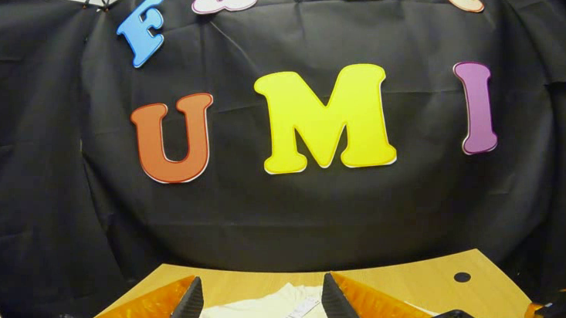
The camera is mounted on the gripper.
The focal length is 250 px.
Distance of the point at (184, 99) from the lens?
69cm
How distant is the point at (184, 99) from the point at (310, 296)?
71cm
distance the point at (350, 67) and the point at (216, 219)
61cm
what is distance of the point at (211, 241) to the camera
69cm
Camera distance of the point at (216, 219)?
68cm
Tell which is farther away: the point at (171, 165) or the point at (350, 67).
the point at (171, 165)
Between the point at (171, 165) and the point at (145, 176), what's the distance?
12cm
